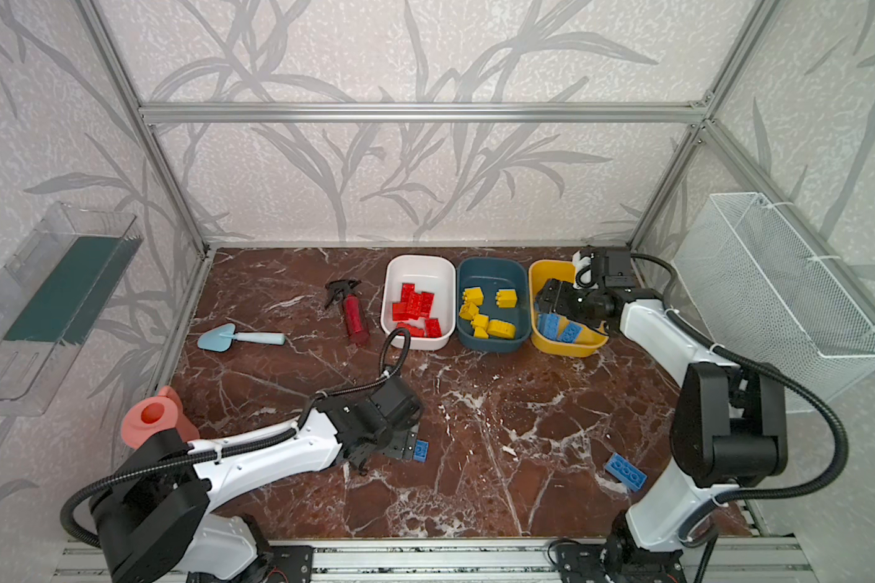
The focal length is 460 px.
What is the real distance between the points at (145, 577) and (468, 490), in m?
0.554
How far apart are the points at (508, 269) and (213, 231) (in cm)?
78.5
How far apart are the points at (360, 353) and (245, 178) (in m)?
0.509
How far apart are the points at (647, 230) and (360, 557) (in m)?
1.032
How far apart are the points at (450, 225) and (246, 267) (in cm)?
54.9
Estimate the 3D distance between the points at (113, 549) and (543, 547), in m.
0.662
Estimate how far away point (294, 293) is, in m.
1.126
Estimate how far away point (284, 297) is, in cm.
112.3
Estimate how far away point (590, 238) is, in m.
1.272
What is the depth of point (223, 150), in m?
1.050
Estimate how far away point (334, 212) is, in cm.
119.9
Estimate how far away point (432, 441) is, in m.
0.891
